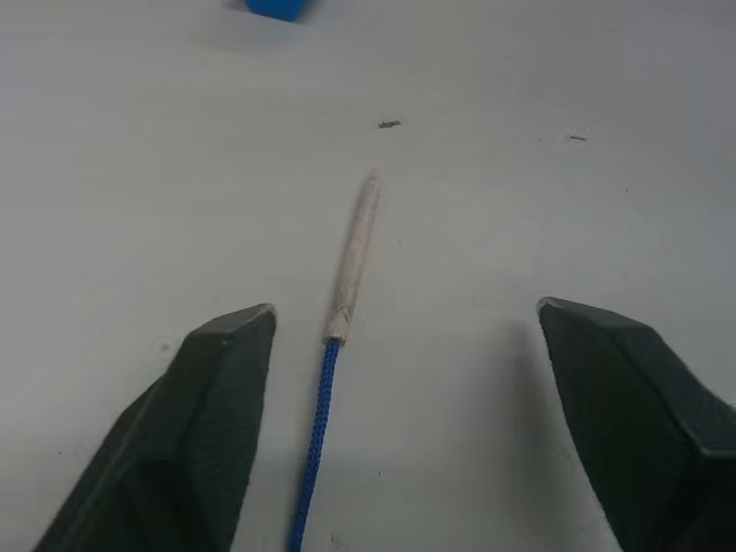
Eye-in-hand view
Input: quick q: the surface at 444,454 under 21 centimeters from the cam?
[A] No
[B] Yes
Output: [B] Yes
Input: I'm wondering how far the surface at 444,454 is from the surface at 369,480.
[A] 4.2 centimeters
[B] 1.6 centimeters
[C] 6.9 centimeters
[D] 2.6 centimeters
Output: [B] 1.6 centimeters
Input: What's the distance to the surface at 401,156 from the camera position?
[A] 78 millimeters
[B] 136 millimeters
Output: [B] 136 millimeters
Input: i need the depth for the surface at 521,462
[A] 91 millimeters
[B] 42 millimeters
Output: [A] 91 millimeters
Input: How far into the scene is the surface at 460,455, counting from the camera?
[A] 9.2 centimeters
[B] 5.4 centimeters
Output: [A] 9.2 centimeters
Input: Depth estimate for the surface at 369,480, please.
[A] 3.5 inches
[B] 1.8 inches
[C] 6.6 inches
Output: [A] 3.5 inches
